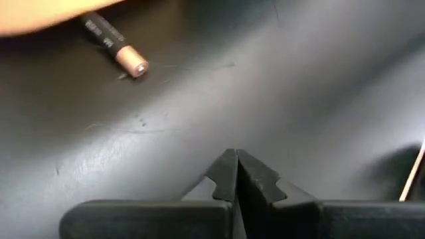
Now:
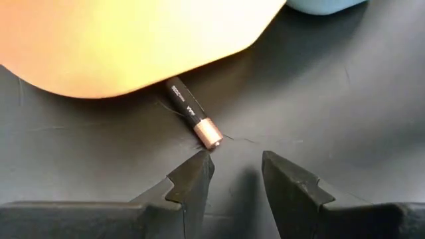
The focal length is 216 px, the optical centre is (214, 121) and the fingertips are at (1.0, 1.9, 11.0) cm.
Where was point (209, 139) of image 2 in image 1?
[131, 64]
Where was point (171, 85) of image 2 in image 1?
[87, 19]
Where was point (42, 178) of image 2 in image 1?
out of view
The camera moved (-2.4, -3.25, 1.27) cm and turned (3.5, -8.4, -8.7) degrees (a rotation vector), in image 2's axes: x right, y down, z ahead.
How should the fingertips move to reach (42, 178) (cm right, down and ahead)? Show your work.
In image 1: out of view, so can't triangulate
Estimated depth: about 9.6 cm
Right of the camera: about -7.8 cm
Down from the camera: about 2.5 cm
Offset = (right, down, depth) - fingertips = (-7.8, 2.5, 9.6) - (1.0, 1.9, 11.0) = (-8.8, 0.6, -1.4) cm
Between the fingers? no
